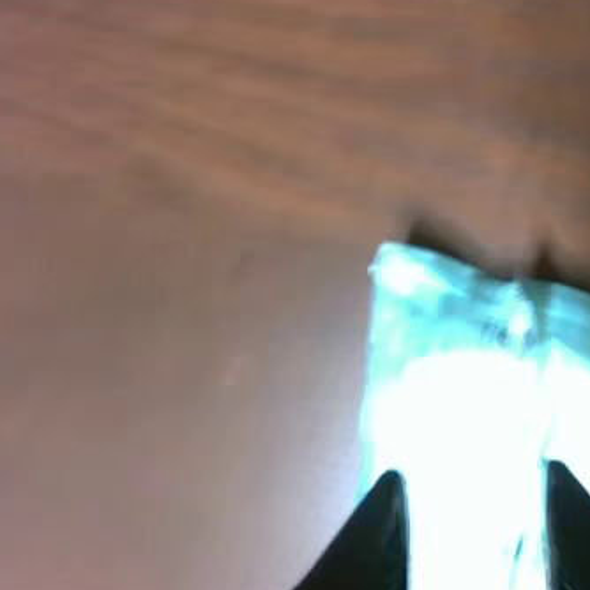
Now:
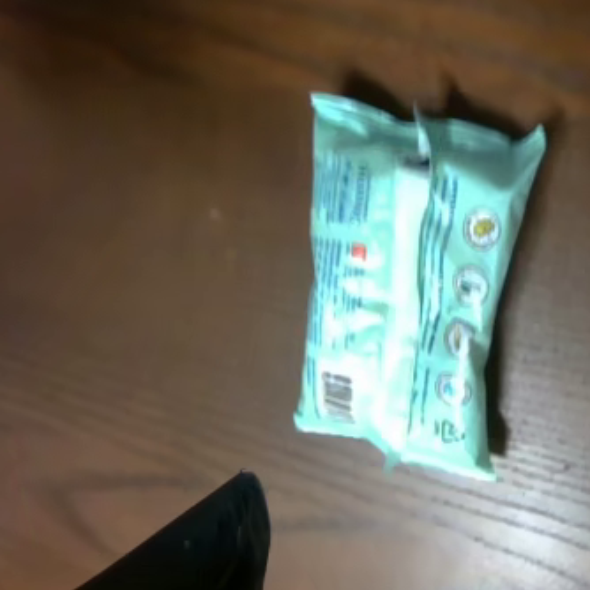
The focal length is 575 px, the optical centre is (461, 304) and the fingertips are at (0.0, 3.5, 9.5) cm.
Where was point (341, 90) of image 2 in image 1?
[409, 236]
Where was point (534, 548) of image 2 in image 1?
out of view
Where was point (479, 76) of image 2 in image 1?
[583, 227]
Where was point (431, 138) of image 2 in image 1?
[536, 315]
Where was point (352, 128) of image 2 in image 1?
[434, 293]
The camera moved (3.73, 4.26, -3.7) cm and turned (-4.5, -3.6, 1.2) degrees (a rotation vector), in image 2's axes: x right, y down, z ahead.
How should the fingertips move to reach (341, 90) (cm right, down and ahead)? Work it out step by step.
Same point in image 1: (409, 236)
Lens distortion: small
Corrected for the turn = (409, 236) rotated by (4.5, 3.6, -1.2) degrees = (443, 191)
Shift in x = 443 − 341 = 102 px
Pixels from centre = 443 − 461 = -18 px
Depth = (focal length × move right − pixels from centre × move ahead) / shift = (575 × 3.73 − (-18) × (-3.7)) / 102 = (2144.75 − 66.6) / 102 = 2078.15 / 102 = 20.4 cm
Right of the camera = (x − centre x) × depth / focal length = (341 − 461) × 20.4 / 575 = -4.3 cm
Down from the camera = (y − centre y) × depth / focal length = (90 − 304) × 20.4 / 575 = -7.6 cm
Offset = (right, down, depth) − fingertips = (-4.3, -7.6, 20.4) − (0.0, 3.5, 9.5) = (-4.3, -11.1, 10.9) cm
Between the fingers? no
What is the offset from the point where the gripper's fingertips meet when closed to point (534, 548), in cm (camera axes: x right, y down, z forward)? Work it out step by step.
Same point in image 1: out of view, so can't triangulate
Estimated depth ≈ 23.0 cm
Right of the camera = (x − centre x) × depth / focal length = (534 − 461) × 23.0 / 575 = 2.9 cm
Down from the camera = (y − centre y) × depth / focal length = (548 − 304) × 23.0 / 575 = 9.8 cm
Offset = (right, down, depth) − fingertips = (2.9, 9.8, 23.0) − (0.0, 3.5, 9.5) = (2.9, 6.3, 13.5) cm
Between the fingers? no
